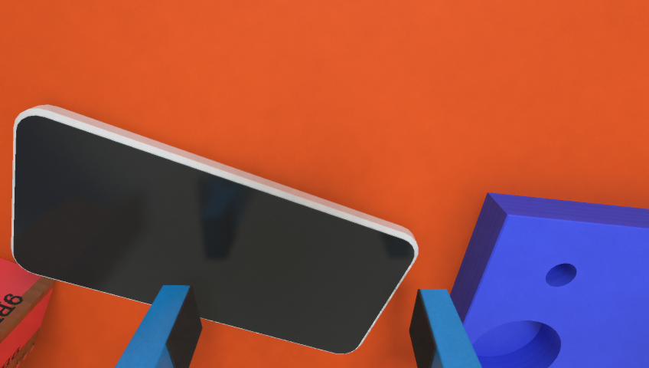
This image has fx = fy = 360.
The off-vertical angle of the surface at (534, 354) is 0 degrees.
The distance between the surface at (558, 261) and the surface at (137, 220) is 6.4 in.
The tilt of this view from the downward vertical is 26 degrees.
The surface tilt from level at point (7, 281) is 90 degrees.
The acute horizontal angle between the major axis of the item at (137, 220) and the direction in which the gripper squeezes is 21 degrees.
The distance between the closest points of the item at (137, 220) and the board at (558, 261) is 0.9 in.
